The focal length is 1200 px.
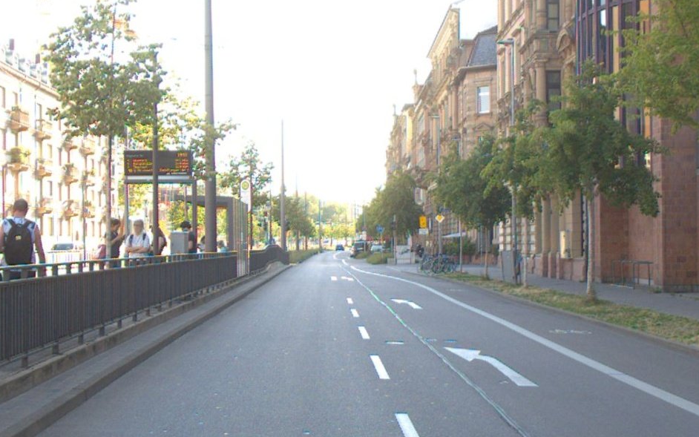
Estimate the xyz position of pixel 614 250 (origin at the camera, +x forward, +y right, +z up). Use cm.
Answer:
(4329, 952, -110)

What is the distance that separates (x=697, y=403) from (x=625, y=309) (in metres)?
15.2

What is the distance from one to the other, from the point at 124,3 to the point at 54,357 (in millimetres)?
9381

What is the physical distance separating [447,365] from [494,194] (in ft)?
112

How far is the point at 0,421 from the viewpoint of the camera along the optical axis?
9.48 meters

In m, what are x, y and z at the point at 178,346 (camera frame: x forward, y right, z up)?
(17.79, -2.55, -1.82)

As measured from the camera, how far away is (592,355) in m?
17.8

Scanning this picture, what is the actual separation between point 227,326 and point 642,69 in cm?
859

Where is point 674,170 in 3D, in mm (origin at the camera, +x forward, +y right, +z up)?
(34943, 9395, 1322)

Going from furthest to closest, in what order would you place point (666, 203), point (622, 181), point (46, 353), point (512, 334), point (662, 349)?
point (666, 203) → point (622, 181) → point (512, 334) → point (662, 349) → point (46, 353)

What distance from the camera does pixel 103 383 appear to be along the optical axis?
488 inches

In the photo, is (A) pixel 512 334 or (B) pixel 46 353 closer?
(B) pixel 46 353

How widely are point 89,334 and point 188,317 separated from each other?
6876mm

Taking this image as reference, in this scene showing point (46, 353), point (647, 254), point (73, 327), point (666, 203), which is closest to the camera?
point (46, 353)

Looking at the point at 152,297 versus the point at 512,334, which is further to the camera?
the point at 512,334

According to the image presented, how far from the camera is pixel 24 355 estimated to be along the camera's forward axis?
450 inches

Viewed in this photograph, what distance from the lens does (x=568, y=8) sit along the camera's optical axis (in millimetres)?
47170

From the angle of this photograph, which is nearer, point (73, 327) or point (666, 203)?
point (73, 327)

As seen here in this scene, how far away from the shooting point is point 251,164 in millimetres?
52104

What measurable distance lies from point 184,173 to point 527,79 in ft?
85.8

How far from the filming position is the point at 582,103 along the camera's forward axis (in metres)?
30.4

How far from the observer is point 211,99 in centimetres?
3557

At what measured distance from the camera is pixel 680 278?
115 ft
